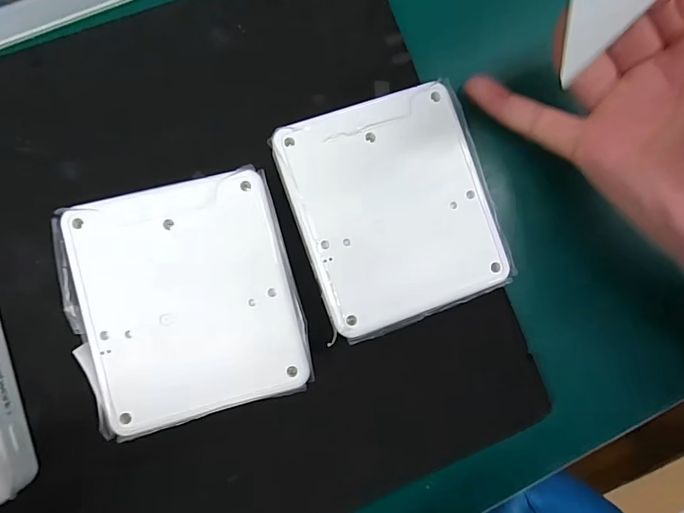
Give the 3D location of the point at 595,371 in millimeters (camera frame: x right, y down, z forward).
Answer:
(132, 60, 225)

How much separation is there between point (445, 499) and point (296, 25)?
0.240 metres

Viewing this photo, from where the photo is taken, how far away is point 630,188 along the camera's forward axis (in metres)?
0.178

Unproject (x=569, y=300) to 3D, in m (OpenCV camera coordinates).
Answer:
(0.121, 0.023, 0.229)

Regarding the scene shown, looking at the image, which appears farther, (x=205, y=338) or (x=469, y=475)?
(x=469, y=475)

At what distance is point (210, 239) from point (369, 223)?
6.8 centimetres

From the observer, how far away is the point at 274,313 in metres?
0.182

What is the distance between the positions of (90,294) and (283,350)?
80mm

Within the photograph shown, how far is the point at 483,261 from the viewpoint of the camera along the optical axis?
0.191 m

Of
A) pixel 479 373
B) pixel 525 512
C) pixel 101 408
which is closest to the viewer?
pixel 101 408

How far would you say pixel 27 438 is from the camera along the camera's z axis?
0.182m

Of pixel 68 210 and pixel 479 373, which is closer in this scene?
pixel 68 210

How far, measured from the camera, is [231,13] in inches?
7.93

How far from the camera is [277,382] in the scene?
0.180 m

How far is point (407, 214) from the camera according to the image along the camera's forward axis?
19.0 centimetres

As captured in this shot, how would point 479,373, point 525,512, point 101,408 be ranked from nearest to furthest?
point 101,408, point 479,373, point 525,512

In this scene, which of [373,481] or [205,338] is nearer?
[205,338]

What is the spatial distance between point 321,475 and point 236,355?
0.237 feet

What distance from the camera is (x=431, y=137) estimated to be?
0.627 feet

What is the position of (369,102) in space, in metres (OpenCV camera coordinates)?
(0.012, -0.067, 0.189)

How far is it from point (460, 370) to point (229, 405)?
10.2 cm

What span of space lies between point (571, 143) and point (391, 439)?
15.7 centimetres

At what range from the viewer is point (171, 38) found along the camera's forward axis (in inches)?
7.73
